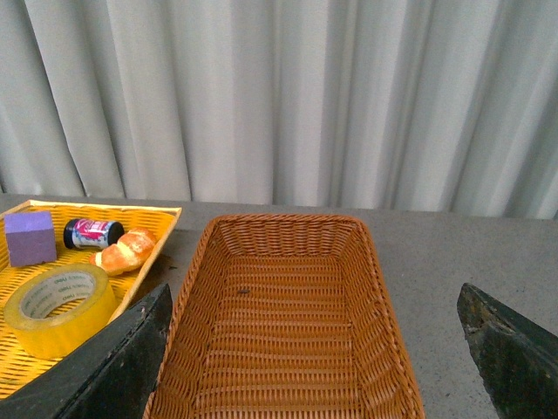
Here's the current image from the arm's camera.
### do i go right to grab the yellow basket near (20, 368)?
1. Yes 2. No
2. No

### How far forward until the jaws are level with the yellow basket near (20, 368)?
1. 8 centimeters 2. 37 centimeters 3. 17 centimeters
3. 17 centimeters

### How should the TCP move vertically in its camera image, up or down, to point straight at the yellow basket near (20, 368)?
1. down 2. up
1. down

